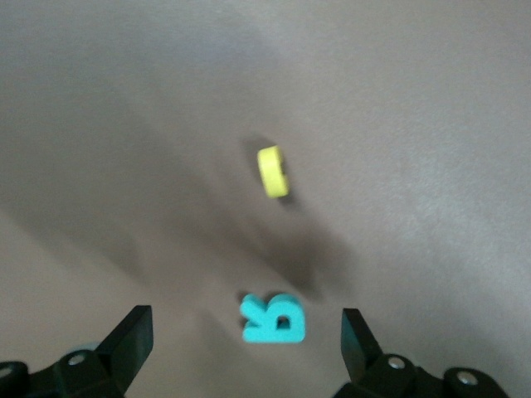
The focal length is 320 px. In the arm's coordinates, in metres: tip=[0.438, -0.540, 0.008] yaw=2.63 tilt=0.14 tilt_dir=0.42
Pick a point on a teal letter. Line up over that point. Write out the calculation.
Teal letter: pixel (273, 319)
Where the gripper would land: (250, 313)
Offset right in the picture ≈ 0.012 m
Offset up in the picture ≈ -0.003 m
Picture right, in the arm's axes = (cos(yaw), sin(yaw)) = (cos(2.63), sin(2.63)) = (-0.872, 0.490)
Picture up, in the arm's axes = (-sin(yaw), cos(yaw)) = (-0.490, -0.872)
Move = offset right × picture right + offset up × picture up = 0.012 × (-0.872, 0.490) + (-0.003) × (-0.490, -0.872) = (-0.009, 0.008) m
Target = tip + move = (0.438, -0.540) + (-0.009, 0.008) = (0.429, -0.532) m
Distance to move = √((-0.009)² + 0.008²) = 0.012 m
Already lined up (within 0.02 m)? 0.012 < 0.02, so yes
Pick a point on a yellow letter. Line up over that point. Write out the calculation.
Yellow letter: pixel (273, 172)
Where the gripper would land: (250, 313)
Offset right in the picture ≈ 0.014 m
Offset up in the picture ≈ 0.079 m
Picture right, in the arm's axes = (cos(yaw), sin(yaw)) = (cos(2.63), sin(2.63)) = (-0.872, 0.490)
Picture up, in the arm's axes = (-sin(yaw), cos(yaw)) = (-0.490, -0.872)
Move = offset right × picture right + offset up × picture up = 0.014 × (-0.872, 0.490) + 0.079 × (-0.490, -0.872) = (-0.051, -0.062) m
Target = tip + move = (0.438, -0.540) + (-0.051, -0.062) = (0.387, -0.602) m
Distance to move = √((-0.051)² + (-0.062)²) = 0.080 m
Already lined up (within 0.02 m)? 0.080 ≥ 0.02, so no
